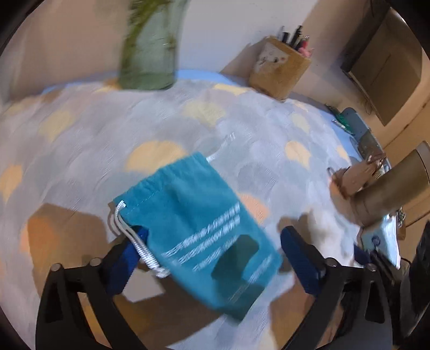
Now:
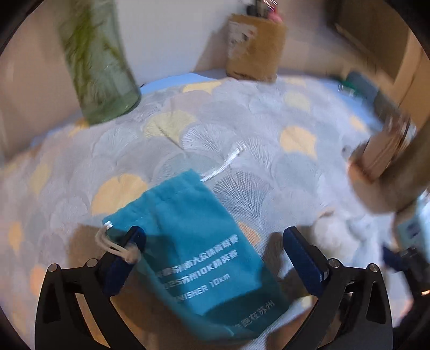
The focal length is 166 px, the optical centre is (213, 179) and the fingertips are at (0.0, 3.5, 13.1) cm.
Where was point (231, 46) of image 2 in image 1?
[260, 62]
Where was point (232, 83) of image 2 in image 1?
[254, 94]
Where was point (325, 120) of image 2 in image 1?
[318, 143]
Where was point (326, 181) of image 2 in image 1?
[314, 187]
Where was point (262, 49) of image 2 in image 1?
[286, 74]
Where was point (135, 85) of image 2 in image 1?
[174, 68]
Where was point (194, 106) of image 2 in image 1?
[225, 103]
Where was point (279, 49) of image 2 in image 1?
[298, 78]
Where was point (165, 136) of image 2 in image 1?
[201, 120]
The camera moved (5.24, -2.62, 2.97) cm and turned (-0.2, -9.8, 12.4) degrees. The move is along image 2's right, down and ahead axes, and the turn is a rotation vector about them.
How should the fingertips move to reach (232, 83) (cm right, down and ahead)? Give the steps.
Match in image 1: (254, 94)
Lens distortion: large, but it has little effect on this depth
With the camera's turn undone = (254, 94) rotated by (0.2, 9.8, -12.4) degrees = (265, 79)
Parallax in x = 265 - 232 = 33 px
Pixels from centre = 265 - 213 = 52 px
Depth = (focal length * move right - pixels from centre * move ahead) / parallax = (166 * 5.24 - 52 * 2.97) / 33 = (869.84 - 154.44) / 33 = 715.4 / 33 = 21.7 cm
Right of the camera ≈ 2.8 cm
Down from the camera ≈ -14.3 cm
From the fingertips = (right, down, depth) - fingertips = (2.8, -14.3, 21.7) - (0.0, 3.5, 13.1) = (2.8, -17.8, 8.6) cm
Would closing now pinch that exact spot? no
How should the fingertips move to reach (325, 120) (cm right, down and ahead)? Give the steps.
Match in image 1: (318, 143)
Lens distortion: too large to triangulate
Depth by eye ≈ 19.7 cm
Right of the camera ≈ 17.0 cm
Down from the camera ≈ -8.9 cm
From the fingertips = (right, down, depth) - fingertips = (17.0, -8.9, 19.7) - (0.0, 3.5, 13.1) = (17.0, -12.4, 6.6) cm
Would closing now pinch that exact spot? no
